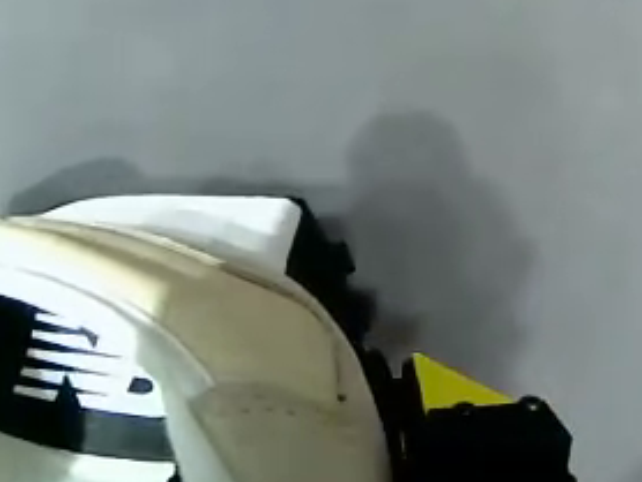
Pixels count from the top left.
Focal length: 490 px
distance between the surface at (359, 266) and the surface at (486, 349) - 101 millimetres.
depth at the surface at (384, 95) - 287 millimetres.
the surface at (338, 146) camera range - 293 millimetres.
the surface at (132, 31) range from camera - 291 millimetres.
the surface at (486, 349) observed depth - 303 millimetres.
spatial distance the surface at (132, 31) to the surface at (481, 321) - 300 millimetres.
